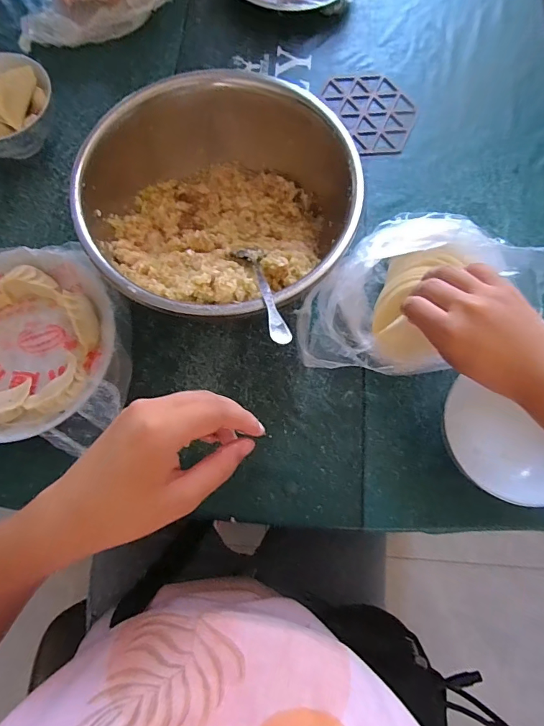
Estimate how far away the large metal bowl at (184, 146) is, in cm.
42.4
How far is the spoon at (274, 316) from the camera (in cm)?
34.9
